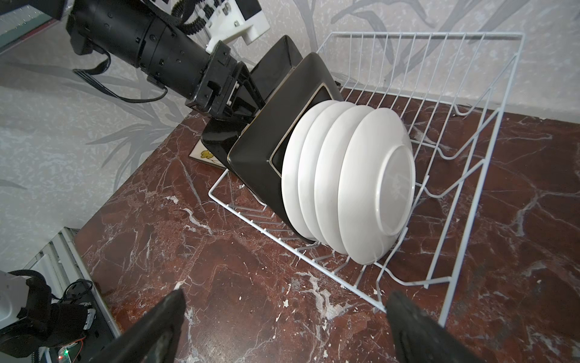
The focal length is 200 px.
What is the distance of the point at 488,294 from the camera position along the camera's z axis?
0.890 feet

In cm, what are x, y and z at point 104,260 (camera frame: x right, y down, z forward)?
(-42.9, 17.5, 49.0)

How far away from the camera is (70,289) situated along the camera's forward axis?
0.456 meters

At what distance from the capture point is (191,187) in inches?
20.80

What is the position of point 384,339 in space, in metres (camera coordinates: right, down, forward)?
(0.140, 0.200, 0.278)

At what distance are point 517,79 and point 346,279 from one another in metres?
0.471

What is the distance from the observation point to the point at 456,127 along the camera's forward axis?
0.400 m

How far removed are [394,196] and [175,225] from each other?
1.503 feet

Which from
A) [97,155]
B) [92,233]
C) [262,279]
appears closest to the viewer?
[262,279]

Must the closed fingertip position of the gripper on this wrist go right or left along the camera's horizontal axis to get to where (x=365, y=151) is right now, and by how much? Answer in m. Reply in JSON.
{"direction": "right", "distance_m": 0.094}

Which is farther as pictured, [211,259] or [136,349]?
[211,259]

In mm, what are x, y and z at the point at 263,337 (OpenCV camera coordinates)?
(-30, 227, 320)

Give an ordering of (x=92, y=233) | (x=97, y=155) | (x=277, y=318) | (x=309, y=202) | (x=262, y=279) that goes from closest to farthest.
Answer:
(x=309, y=202)
(x=277, y=318)
(x=262, y=279)
(x=92, y=233)
(x=97, y=155)

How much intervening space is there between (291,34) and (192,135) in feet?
1.317

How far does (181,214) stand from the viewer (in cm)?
49.3

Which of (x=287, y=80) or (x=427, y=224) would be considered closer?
(x=287, y=80)

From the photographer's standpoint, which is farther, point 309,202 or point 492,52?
point 492,52

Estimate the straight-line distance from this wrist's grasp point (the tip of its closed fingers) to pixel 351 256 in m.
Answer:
0.181

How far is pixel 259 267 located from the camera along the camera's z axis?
1.234 ft

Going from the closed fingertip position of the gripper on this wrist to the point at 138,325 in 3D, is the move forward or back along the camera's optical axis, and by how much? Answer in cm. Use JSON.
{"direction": "back", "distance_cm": 2.3}

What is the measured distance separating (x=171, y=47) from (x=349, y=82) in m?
0.487

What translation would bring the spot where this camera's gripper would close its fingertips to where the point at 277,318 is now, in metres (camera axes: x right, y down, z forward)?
(-0.007, 0.153, 0.233)

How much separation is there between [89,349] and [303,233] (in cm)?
46.5

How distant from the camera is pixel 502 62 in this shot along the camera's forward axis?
0.374 meters

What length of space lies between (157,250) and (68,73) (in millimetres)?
468

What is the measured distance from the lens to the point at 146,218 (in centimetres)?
51.8

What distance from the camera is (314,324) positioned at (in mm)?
309
